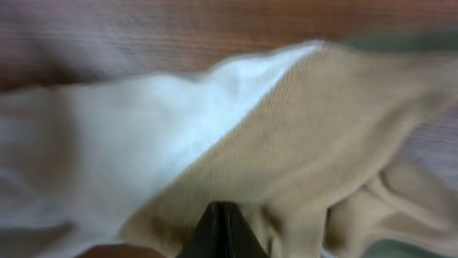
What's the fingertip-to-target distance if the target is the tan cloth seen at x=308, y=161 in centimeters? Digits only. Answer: 4.2
